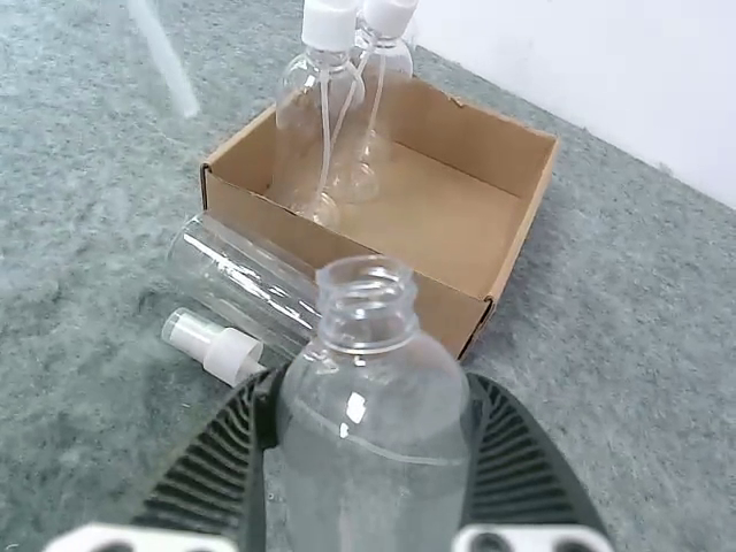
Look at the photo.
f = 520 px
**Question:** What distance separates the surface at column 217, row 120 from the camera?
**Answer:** 344 mm

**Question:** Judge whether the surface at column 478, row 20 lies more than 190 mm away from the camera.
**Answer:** yes

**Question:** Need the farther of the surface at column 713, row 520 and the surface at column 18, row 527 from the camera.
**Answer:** the surface at column 713, row 520

